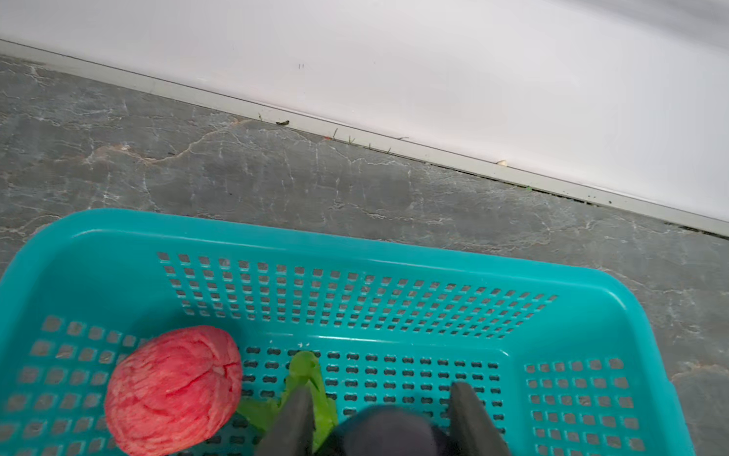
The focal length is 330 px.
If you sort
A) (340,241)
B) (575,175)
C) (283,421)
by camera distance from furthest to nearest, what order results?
1. (575,175)
2. (340,241)
3. (283,421)

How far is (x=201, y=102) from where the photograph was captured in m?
0.340

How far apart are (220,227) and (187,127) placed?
0.639 feet

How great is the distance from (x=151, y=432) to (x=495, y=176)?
37.0 cm

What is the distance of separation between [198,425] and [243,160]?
21.1cm

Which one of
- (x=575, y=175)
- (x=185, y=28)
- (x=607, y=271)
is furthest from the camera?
(x=575, y=175)

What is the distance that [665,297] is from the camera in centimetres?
35.1

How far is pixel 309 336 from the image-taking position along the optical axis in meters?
0.261

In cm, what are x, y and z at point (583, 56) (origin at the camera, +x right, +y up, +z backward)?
(19.0, 13.9, -27.6)

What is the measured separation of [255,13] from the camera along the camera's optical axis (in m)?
0.281

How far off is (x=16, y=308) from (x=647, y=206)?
1.890 ft

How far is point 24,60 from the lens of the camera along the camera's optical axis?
320 millimetres

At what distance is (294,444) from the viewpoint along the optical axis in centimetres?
6.7

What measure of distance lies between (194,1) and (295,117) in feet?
0.410

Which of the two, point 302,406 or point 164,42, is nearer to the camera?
point 302,406

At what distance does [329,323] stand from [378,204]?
0.122 meters

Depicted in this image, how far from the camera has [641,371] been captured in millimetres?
198

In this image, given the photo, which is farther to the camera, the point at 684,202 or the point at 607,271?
the point at 684,202

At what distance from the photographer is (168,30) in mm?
304

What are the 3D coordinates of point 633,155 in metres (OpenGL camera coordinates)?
(0.309, 0.078, -0.366)

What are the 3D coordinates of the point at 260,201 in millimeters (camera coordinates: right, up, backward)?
(-94, 23, -304)

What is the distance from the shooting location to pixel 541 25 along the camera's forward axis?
0.259 metres

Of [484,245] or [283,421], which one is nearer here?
[283,421]
